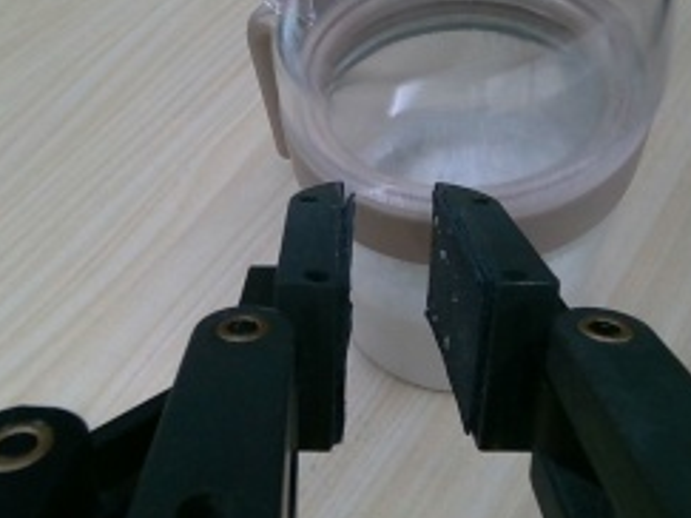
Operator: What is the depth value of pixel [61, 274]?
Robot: Approximately 23.4 centimetres
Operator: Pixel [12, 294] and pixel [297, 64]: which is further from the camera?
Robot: Pixel [12, 294]
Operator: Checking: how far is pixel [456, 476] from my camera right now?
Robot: Approximately 17.8 centimetres
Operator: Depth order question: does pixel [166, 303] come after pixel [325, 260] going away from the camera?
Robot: Yes
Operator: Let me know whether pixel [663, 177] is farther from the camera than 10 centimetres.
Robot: Yes
